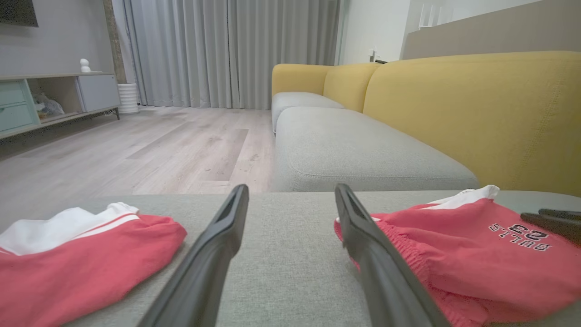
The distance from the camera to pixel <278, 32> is 315.1 centimeters.
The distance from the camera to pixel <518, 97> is 57.4 centimeters.
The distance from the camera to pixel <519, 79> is 57.5 centimeters.
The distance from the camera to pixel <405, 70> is 112.5 centimeters.
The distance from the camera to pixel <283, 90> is 274.1 centimeters.
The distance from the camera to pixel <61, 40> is 198.9 centimeters.
